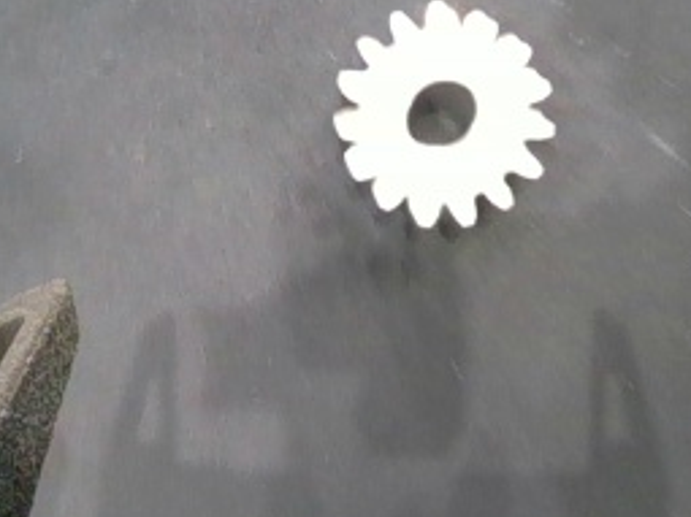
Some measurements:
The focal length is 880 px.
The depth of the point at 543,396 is 19.8 cm.
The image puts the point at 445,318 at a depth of 19.9 cm.
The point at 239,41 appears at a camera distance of 20.1 cm.
